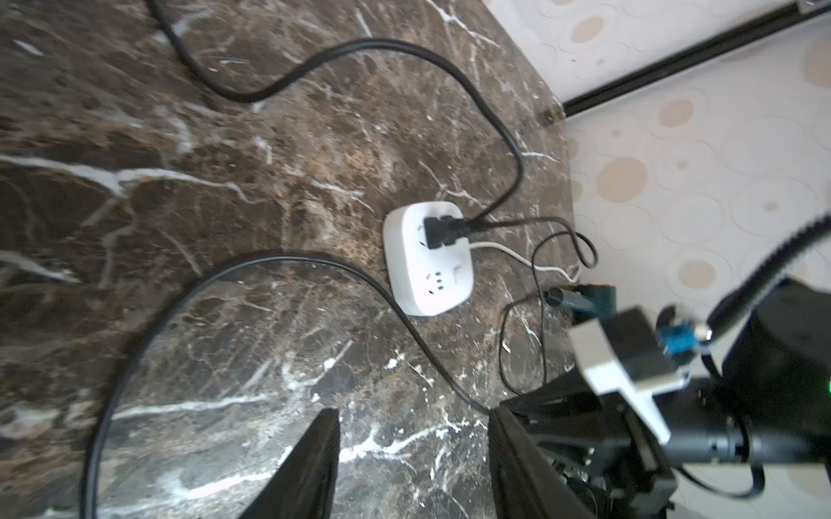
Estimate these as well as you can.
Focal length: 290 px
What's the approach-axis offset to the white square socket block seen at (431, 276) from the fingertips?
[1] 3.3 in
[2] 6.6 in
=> [2] 6.6 in
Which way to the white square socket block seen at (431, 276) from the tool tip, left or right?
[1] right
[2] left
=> [1] right
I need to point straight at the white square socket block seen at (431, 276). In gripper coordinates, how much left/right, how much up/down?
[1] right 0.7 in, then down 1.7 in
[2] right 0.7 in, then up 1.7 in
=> [1] right 0.7 in, then down 1.7 in
